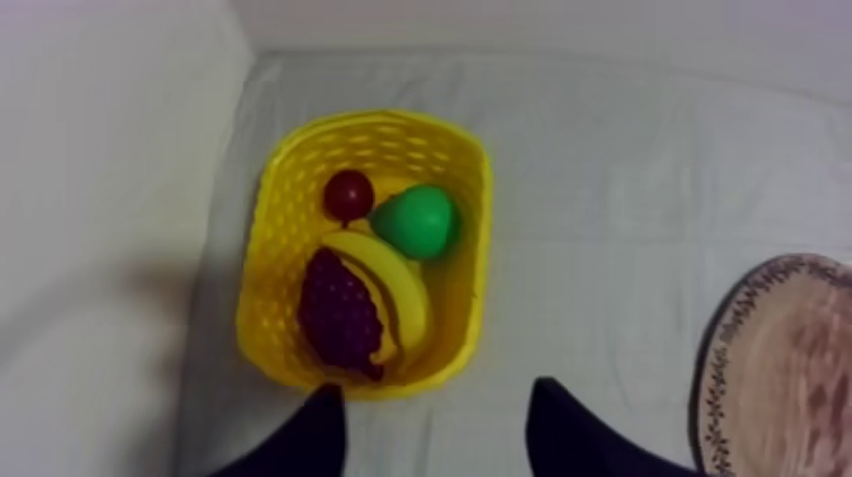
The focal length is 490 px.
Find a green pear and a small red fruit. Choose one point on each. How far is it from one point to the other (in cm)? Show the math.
Green pear: pixel (416, 222), depth: about 41.3 cm
Small red fruit: pixel (348, 197), depth: about 43.9 cm
Offset in the image plane: about 6.7 cm
Depth offset = 43.9 - 41.3 = 2.6 cm
Distance = sqrt(offset in the image plane^2 + depth offset^2) = sqrt(6.7^2 + 2.6^2) = 7.2 cm
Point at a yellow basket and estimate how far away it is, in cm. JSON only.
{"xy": [476, 273], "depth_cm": 37.7}
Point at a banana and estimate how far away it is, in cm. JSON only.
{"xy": [397, 291], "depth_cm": 41.2}
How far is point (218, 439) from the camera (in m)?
0.44
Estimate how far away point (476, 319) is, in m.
0.36
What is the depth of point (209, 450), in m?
0.44
